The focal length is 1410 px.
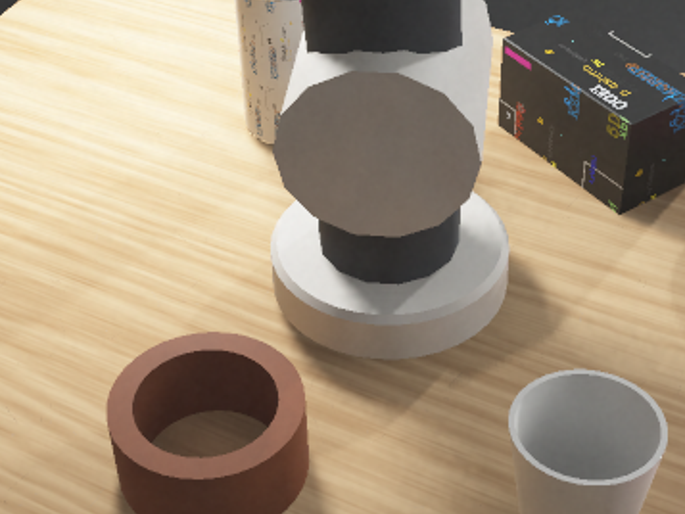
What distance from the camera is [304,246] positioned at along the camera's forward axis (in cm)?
83.6

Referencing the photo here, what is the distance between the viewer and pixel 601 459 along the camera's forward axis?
0.712 meters

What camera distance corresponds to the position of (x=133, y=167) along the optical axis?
957 mm

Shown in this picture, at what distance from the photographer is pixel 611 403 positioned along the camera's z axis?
692 millimetres

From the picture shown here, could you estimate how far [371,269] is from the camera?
804 millimetres

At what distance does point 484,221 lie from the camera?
0.848 metres

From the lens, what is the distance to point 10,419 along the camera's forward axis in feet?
2.574

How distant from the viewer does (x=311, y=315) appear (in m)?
0.807

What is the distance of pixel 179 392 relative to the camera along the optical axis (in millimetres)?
769
